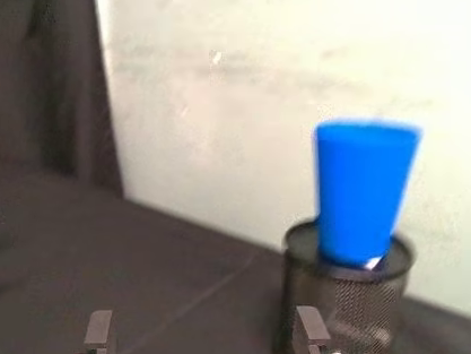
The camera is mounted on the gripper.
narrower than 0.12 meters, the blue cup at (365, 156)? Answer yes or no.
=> Yes.
